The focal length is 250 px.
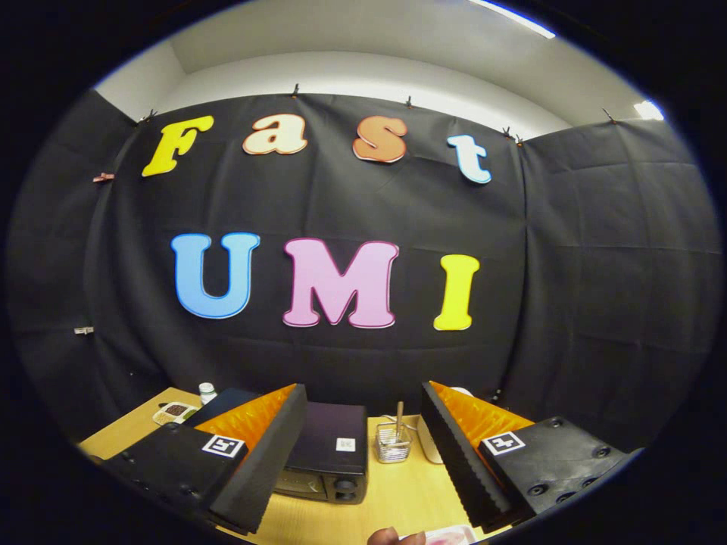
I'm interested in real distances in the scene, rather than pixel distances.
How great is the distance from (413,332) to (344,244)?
40.4 centimetres

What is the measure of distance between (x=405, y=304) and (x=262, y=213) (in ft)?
1.914

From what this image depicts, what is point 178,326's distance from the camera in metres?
0.681

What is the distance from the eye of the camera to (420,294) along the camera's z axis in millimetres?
809

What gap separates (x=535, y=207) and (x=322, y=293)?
989mm

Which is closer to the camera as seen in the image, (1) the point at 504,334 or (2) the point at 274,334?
(2) the point at 274,334

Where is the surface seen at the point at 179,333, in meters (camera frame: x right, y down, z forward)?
(-0.661, 0.239, 0.681)

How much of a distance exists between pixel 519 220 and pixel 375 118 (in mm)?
777

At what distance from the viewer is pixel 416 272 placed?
0.809 m

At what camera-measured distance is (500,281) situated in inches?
34.25

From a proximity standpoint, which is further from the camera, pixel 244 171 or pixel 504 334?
pixel 504 334

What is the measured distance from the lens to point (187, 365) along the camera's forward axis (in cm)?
67.9

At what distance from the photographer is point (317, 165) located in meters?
0.772

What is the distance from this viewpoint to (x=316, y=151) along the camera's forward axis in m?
0.772

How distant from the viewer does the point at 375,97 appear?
839mm

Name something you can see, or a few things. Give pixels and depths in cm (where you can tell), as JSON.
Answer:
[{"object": "tabletop", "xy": [399, 493]}, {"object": "toaster oven", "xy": [327, 455], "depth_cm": 27.4}, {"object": "wire basket", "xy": [392, 444]}]

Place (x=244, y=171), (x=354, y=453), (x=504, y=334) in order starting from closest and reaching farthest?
(x=354, y=453) → (x=244, y=171) → (x=504, y=334)

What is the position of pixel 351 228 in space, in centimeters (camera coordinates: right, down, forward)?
(-4.0, -16.0, 78.3)
